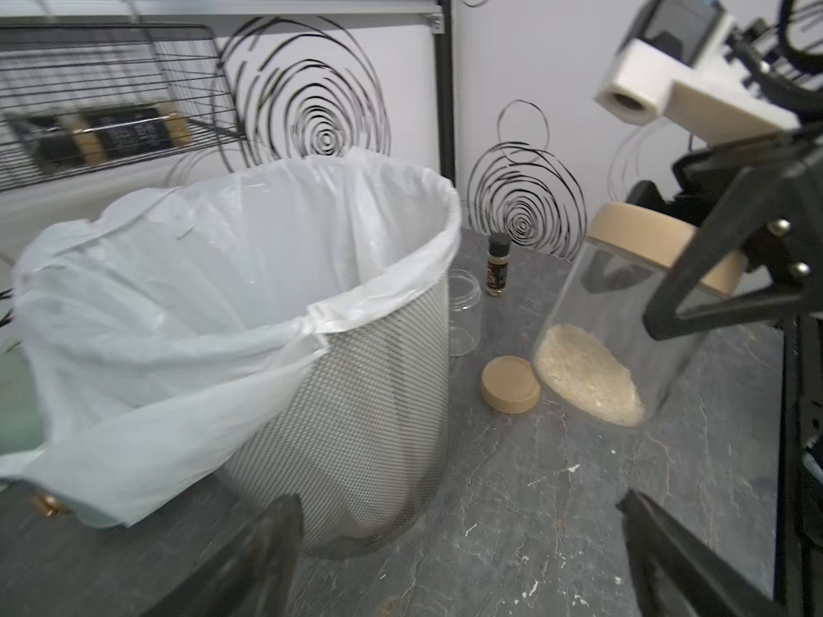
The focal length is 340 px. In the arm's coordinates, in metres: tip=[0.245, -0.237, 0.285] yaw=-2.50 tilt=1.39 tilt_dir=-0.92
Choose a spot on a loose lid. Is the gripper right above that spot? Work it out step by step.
Loose lid: at (509, 384)
Spot straight below the gripper: below the picture
Error right in the picture ≈ 0.058 m
Error up in the picture ≈ 0.271 m
Picture right, in the arm's axes = (cos(yaw), sin(yaw)) = (cos(-2.50), sin(-2.50)) = (-0.801, -0.598)
Picture up, in the arm's axes = (-sin(yaw), cos(yaw)) = (0.598, -0.801)
Move = error right * picture right + error up * picture up = 0.058 * (-0.801, -0.598) + 0.271 * (0.598, -0.801) = (0.116, -0.252) m
Target = tip + move = (0.245, -0.237) + (0.116, -0.252) = (0.361, -0.489) m
Length of the move = sqrt(0.116^2 + (-0.252)^2) = 0.277 m
Lined up (within 0.02 m)? 0.277 >= 0.02, so no
